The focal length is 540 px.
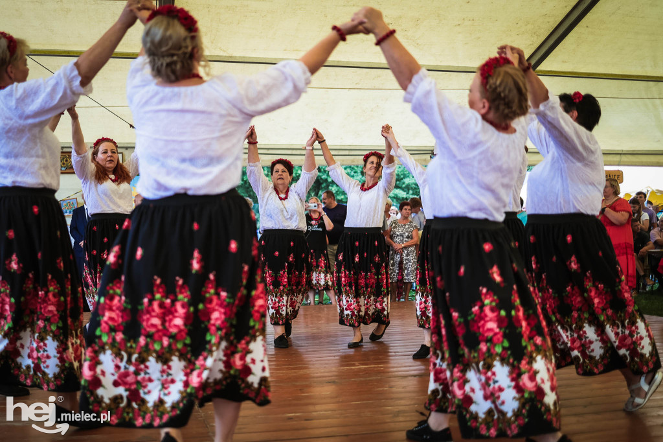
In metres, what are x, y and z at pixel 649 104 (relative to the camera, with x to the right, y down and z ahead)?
(4.73, -1.73, 8.12)

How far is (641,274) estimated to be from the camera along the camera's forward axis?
7.92m

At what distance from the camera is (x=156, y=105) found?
65.1 inches

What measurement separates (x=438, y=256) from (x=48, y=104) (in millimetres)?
1522

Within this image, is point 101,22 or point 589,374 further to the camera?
point 101,22

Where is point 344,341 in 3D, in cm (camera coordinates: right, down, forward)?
(12, 106, 480)

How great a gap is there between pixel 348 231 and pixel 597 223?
2448mm

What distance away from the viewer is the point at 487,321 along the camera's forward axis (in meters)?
1.79

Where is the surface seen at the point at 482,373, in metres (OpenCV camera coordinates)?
(0.50, 0.50, 1.80)

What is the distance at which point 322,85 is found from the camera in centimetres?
730

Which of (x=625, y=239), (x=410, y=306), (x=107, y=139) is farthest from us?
(x=410, y=306)

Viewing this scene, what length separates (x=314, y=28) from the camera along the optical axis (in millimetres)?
6430

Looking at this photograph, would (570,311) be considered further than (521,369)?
Yes

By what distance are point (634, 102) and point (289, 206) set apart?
6090 mm

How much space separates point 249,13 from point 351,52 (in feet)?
4.63

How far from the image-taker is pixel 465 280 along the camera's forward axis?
1843 millimetres

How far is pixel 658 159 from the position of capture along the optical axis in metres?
8.65

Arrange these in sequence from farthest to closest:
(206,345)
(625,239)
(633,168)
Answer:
(633,168) > (625,239) > (206,345)

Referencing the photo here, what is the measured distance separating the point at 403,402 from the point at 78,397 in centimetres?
160

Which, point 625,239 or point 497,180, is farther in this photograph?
point 625,239

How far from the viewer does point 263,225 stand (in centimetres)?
480

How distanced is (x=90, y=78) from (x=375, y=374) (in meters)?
2.37

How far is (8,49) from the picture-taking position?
7.41 feet
